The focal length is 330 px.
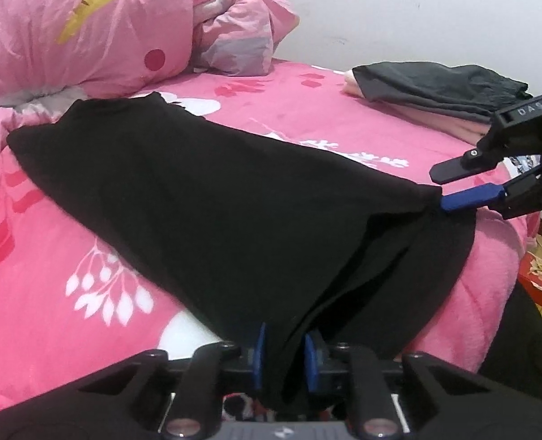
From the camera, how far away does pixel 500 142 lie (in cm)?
19.8

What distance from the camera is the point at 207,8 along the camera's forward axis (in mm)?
596

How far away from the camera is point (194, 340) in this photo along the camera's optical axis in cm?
17.1

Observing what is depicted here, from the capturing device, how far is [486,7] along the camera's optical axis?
2.894 ft

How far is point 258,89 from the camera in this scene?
23.15 inches

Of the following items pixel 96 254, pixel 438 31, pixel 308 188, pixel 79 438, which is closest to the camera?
pixel 79 438

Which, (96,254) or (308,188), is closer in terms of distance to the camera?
(96,254)

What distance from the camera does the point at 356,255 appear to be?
0.205 metres

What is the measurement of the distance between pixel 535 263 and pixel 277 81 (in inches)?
37.87

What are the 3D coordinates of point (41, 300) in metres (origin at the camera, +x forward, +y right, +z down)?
(0.194, -0.165, 0.053)

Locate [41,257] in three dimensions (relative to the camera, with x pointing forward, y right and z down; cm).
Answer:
(23.0, -19.1, 2.6)

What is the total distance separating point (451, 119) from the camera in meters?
0.423

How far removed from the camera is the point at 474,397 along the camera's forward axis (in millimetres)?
58

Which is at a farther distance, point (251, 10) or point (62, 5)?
point (251, 10)

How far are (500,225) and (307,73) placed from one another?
1.884 ft

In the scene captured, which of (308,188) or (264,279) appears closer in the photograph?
(264,279)

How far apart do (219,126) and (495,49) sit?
1212 millimetres

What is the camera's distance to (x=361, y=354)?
0.093 m

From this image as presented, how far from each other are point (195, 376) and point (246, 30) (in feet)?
2.227

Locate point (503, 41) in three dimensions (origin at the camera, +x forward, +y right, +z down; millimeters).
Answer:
(910, 866, -707)

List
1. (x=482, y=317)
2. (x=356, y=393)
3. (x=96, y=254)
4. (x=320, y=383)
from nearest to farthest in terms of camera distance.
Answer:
(x=356, y=393), (x=320, y=383), (x=482, y=317), (x=96, y=254)

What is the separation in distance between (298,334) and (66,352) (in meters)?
0.139

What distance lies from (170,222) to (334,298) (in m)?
0.134
